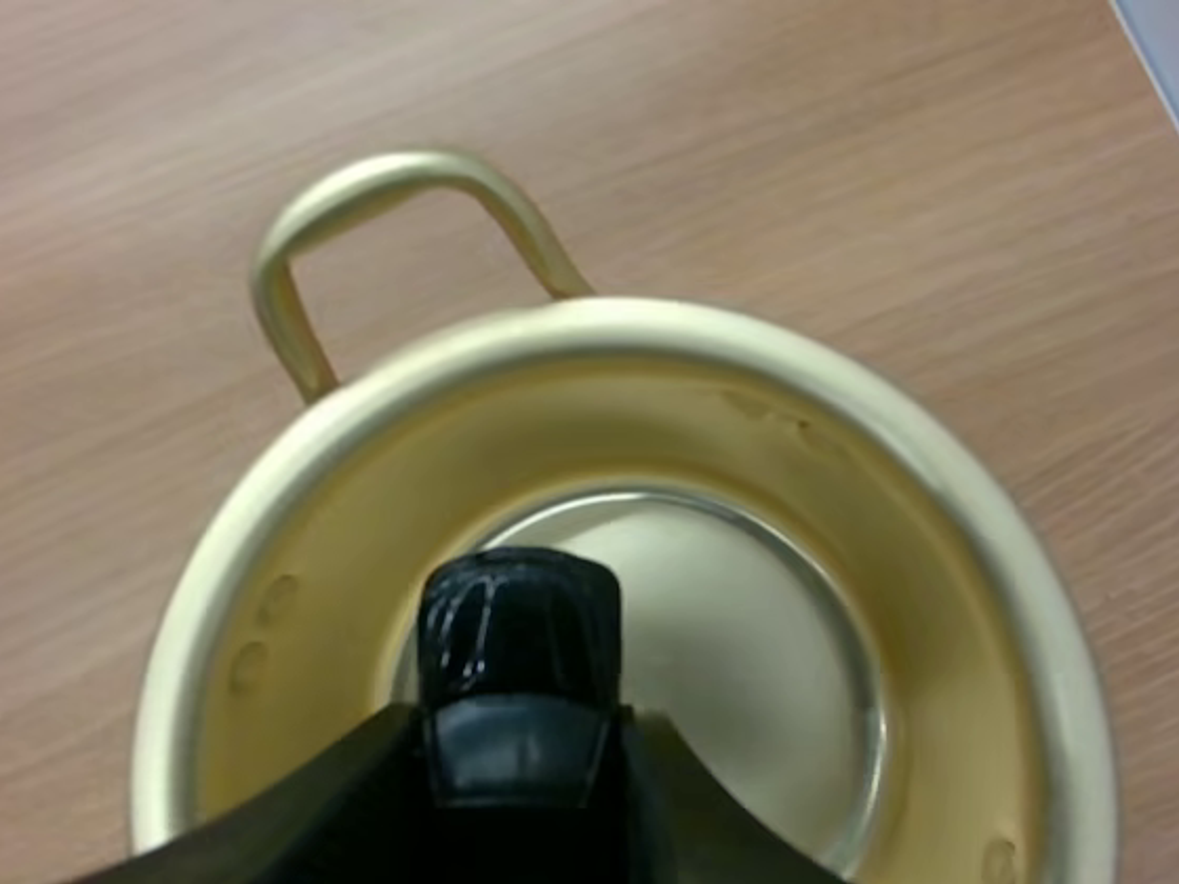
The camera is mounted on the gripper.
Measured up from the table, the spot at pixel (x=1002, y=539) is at 7 centimetres.
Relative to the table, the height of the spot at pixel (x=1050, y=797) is 7 centimetres.
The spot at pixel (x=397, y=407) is 7 centimetres above the table.
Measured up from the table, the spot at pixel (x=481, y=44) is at 0 centimetres.
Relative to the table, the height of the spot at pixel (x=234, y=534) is 7 centimetres.
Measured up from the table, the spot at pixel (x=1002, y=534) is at 7 centimetres.
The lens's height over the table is 21 centimetres.
